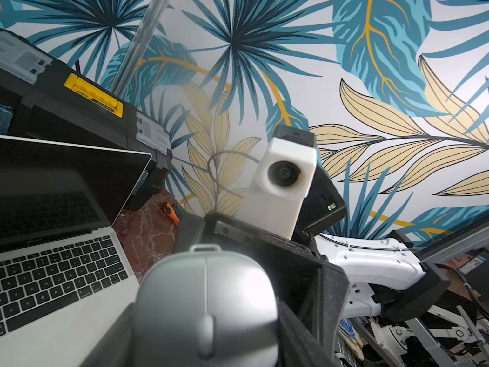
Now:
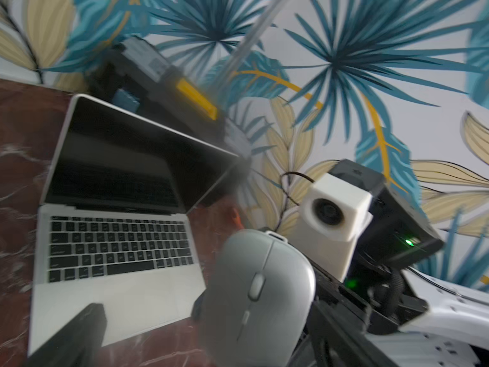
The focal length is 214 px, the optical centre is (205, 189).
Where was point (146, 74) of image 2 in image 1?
[14, 74]
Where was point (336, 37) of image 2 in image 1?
[231, 17]
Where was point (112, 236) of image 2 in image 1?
[9, 282]
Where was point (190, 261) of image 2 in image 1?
[124, 276]
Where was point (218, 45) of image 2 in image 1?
[114, 31]
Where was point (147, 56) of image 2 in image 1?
[13, 51]
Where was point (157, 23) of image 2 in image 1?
[22, 8]
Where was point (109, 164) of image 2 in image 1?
out of view
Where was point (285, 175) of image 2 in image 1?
[211, 160]
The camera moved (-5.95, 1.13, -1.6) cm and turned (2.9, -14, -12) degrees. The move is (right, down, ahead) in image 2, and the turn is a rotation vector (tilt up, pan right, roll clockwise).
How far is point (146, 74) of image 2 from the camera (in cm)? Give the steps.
In image 1: (14, 74)
Lens distortion: small, but non-square pixels can throw off triangulation
Depth by eye ≈ 43.7 cm
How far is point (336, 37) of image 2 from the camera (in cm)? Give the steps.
In image 1: (231, 17)
Lens distortion: small, but non-square pixels can throw off triangulation
Depth by eye ≈ 59.3 cm
